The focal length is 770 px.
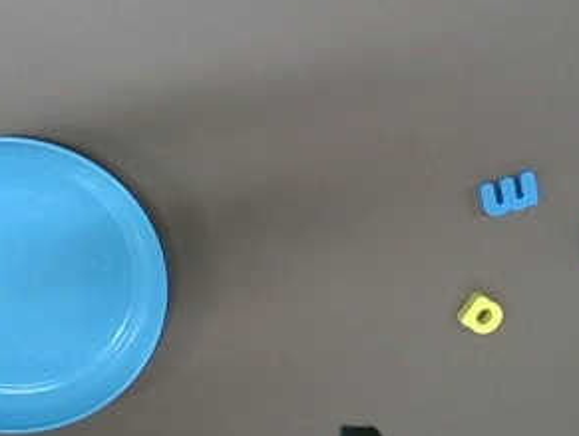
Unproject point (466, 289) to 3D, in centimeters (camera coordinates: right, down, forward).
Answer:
(11.7, 4.7, 55.4)

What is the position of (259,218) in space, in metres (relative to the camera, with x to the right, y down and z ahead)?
(-0.021, 0.000, 0.509)

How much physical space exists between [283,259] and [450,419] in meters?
0.17

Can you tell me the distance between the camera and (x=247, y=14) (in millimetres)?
468

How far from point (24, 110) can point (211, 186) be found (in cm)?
12.8

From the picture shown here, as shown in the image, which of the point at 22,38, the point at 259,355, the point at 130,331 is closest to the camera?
the point at 22,38

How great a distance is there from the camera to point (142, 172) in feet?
1.59

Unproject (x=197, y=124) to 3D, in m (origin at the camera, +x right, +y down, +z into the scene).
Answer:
(-0.058, -0.059, 0.482)

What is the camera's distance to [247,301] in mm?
525

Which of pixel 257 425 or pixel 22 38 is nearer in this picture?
pixel 22 38

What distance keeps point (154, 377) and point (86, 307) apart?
7.1 cm

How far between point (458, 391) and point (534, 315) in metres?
0.07

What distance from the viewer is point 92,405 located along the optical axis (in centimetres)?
49.8

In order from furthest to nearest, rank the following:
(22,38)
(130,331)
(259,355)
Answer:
(259,355)
(130,331)
(22,38)

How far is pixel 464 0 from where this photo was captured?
494 mm

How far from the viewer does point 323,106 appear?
495 mm

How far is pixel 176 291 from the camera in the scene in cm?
51.3

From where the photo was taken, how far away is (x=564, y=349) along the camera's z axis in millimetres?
583

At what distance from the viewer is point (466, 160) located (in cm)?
52.6

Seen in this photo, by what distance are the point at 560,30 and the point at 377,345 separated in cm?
23.8

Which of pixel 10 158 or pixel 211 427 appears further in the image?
pixel 211 427

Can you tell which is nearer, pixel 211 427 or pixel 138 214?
pixel 138 214

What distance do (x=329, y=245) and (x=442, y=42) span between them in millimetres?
149
